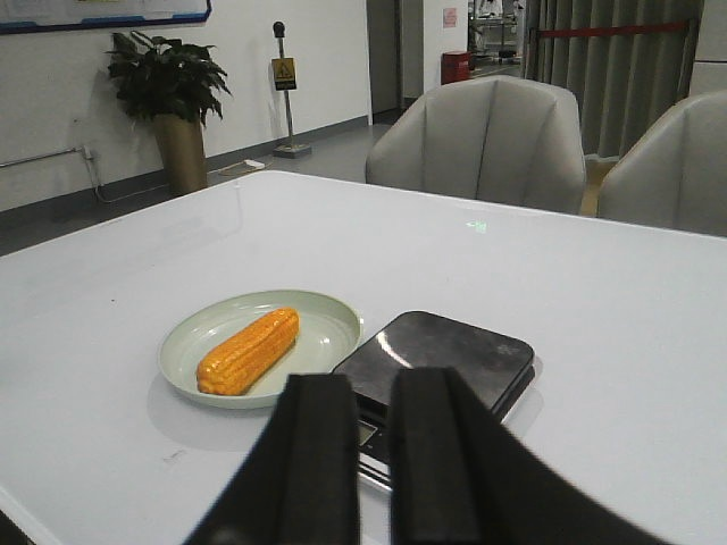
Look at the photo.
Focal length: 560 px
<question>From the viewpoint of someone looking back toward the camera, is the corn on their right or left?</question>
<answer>Right</answer>
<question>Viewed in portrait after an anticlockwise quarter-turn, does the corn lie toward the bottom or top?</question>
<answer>Bottom</answer>
